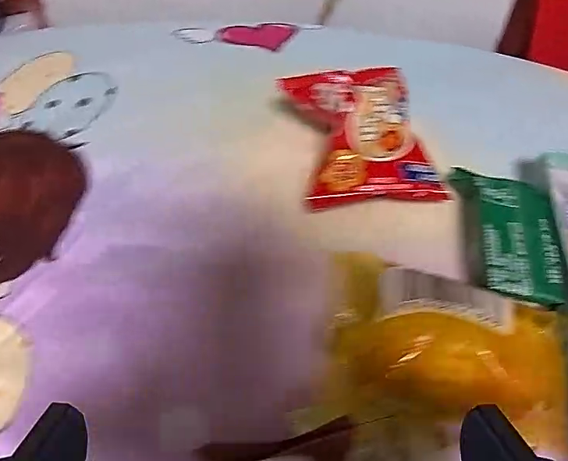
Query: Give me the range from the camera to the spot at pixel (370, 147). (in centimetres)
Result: That's 22.9 cm.
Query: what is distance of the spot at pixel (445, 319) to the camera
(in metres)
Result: It's 0.158 m away.
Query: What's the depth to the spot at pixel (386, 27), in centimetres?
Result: The spot at pixel (386, 27) sits about 37.5 cm away.
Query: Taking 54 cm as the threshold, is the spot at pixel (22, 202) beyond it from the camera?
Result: Nope
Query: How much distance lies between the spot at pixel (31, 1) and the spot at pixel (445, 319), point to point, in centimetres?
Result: My estimate is 57.8 cm.
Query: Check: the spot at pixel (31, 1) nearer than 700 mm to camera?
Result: Yep
